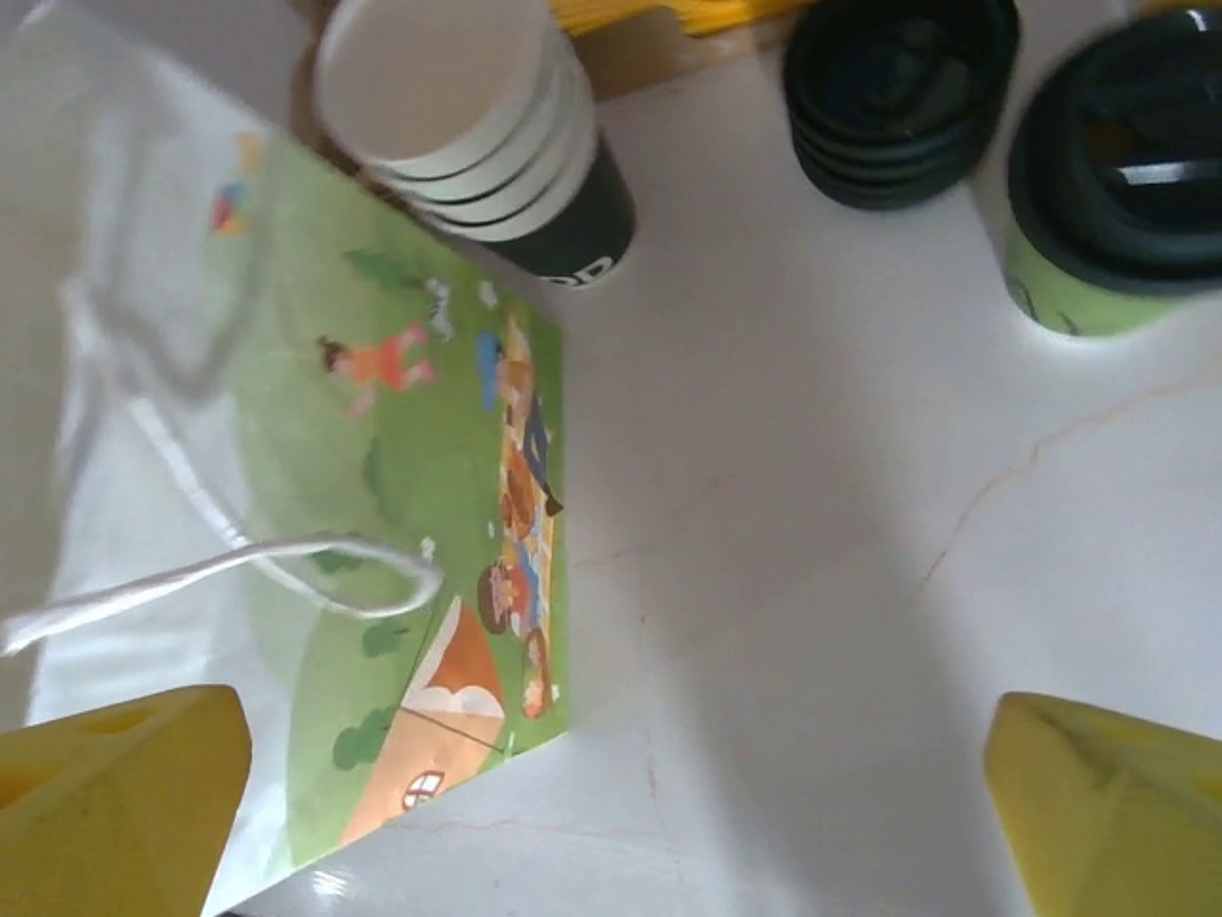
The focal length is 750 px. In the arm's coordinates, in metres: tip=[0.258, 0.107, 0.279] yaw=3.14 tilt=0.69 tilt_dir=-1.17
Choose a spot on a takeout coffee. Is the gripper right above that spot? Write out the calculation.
Takeout coffee: at (1117, 182)
Spot straight below the gripper: (798, 621)
Gap right in the image ~ 0.105 m
Gap up in the image ~ 0.131 m
Image right, in the arm's axes = (cos(yaw), sin(yaw)) = (cos(3.14), sin(3.14)) = (-1.000, 0.002)
Image up, in the arm's axes = (-sin(yaw), cos(yaw)) = (-0.002, -1.000)
Move = gap right * image right + gap up * image up = 0.105 * (-1.000, 0.002) + 0.131 * (-0.002, -1.000) = (-0.105, -0.131) m
Target = tip + move = (0.258, 0.107) + (-0.105, -0.131) = (0.153, -0.024) m
Distance to move = sqrt((-0.105)**2 + (-0.131)**2) = 0.168 m
Lined up (within 0.02 m)? 0.168 >= 0.02, so no
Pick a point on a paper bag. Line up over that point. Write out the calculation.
Paper bag: at (403, 480)
Spot straight below the gripper: (798, 621)
Gap right in the image ~ -0.115 m
Gap up in the image ~ 0.052 m
Image right, in the arm's axes = (cos(yaw), sin(yaw)) = (cos(3.14), sin(3.14)) = (-1.000, 0.002)
Image up, in the arm's axes = (-sin(yaw), cos(yaw)) = (-0.002, -1.000)
Move = gap right * image right + gap up * image up = -0.115 * (-1.000, 0.002) + 0.052 * (-0.002, -1.000) = (0.115, -0.052) m
Target = tip + move = (0.258, 0.107) + (0.115, -0.052) = (0.373, 0.055) m
Distance to move = sqrt(0.115**2 + (-0.052)**2) = 0.126 m
Lined up before moving (within 0.02 m)? 0.126 >= 0.02, so no
